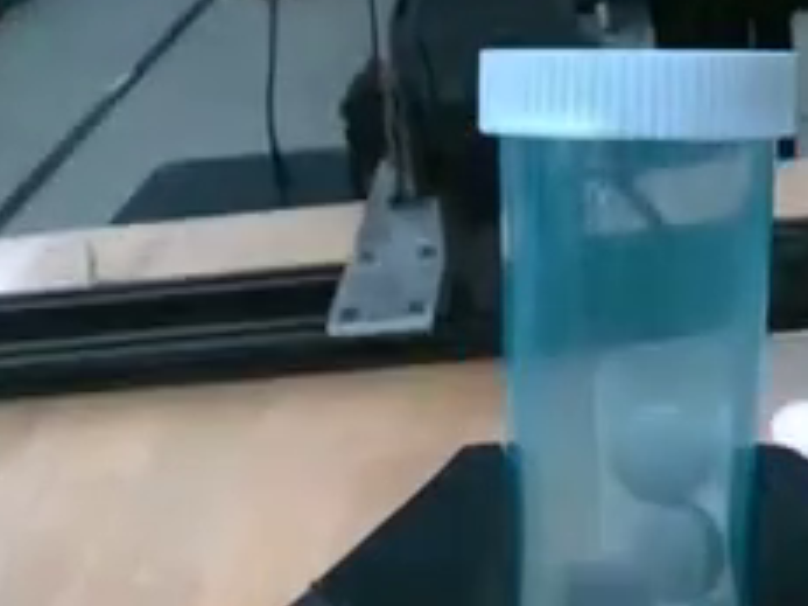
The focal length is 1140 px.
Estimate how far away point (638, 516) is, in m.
0.096
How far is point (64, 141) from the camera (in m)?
3.246
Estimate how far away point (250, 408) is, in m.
0.510
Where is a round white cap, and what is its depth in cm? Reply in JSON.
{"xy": [638, 96], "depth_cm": 8.7}
